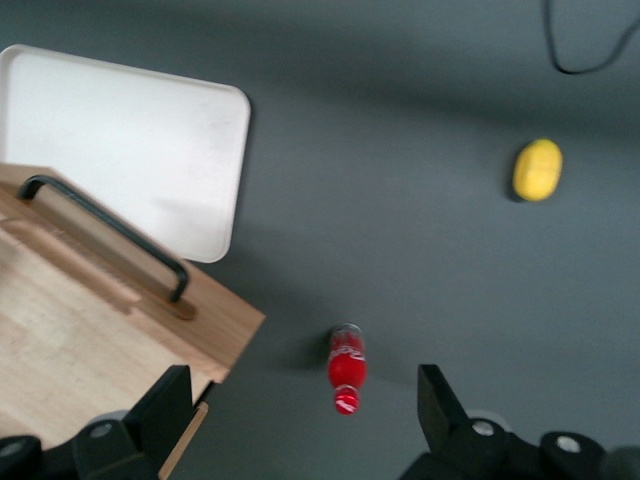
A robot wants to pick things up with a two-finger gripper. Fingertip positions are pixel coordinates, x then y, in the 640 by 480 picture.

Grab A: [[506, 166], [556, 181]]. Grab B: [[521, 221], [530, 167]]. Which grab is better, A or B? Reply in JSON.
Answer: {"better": "A", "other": "finger_hits_object"}

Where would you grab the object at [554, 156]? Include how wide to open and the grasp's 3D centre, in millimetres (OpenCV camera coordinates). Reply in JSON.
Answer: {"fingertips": [[503, 168], [559, 180]], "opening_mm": 84, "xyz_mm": [300, -96, 556]}

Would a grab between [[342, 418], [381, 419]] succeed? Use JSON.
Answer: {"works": false, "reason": "misses"}

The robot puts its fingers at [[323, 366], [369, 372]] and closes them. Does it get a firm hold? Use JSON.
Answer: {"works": false, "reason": "misses"}

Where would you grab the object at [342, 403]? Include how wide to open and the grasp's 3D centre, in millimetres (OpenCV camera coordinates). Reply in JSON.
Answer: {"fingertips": [[326, 391], [365, 390]], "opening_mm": 48, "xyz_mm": [26, 187, 475]}

